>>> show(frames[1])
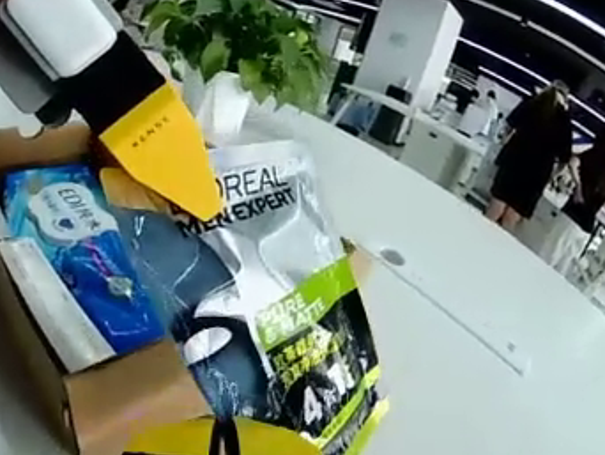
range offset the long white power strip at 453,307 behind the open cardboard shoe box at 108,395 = 13 inches
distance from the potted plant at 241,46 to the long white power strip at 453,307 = 22 inches
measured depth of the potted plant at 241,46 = 24 inches
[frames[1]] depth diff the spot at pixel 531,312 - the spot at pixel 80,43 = 19 inches
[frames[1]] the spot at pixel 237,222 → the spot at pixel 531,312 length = 25 inches
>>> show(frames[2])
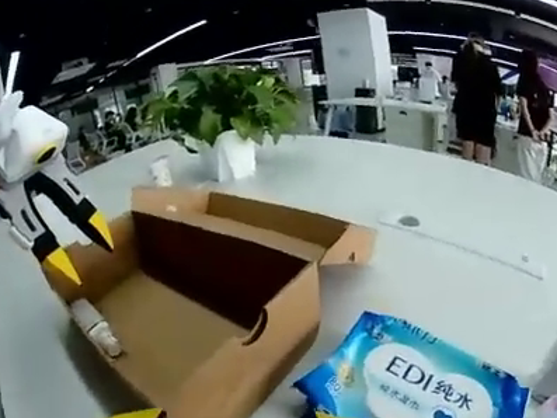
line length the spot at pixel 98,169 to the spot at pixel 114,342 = 56 inches
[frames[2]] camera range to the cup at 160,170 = 30 inches
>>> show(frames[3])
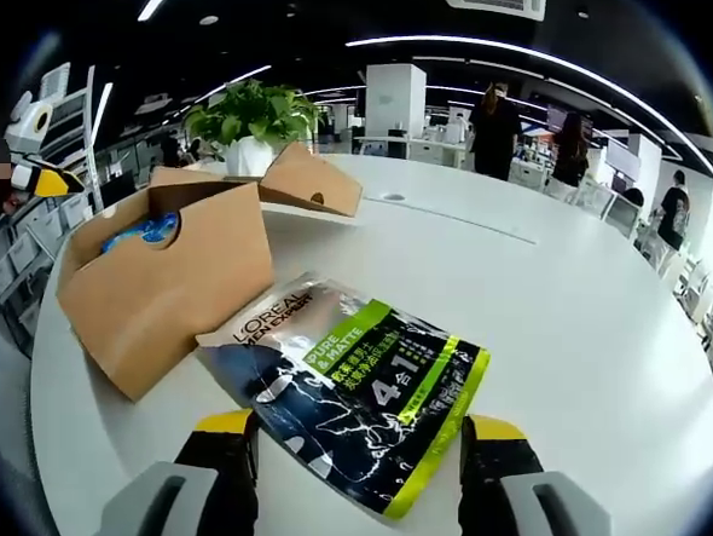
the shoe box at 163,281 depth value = 5 inches
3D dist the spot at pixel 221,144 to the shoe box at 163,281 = 25 inches
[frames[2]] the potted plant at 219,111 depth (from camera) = 25 inches
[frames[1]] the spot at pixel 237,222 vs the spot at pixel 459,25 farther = the spot at pixel 459,25
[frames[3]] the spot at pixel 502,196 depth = 21 inches
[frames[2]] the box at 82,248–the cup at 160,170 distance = 18 inches
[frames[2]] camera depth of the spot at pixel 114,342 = 9 inches
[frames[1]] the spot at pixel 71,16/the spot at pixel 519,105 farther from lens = the spot at pixel 519,105
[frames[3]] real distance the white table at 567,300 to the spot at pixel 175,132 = 280 inches
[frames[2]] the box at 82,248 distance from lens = 13 inches
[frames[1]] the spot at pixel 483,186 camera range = 114 inches
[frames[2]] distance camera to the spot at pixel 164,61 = 215 inches
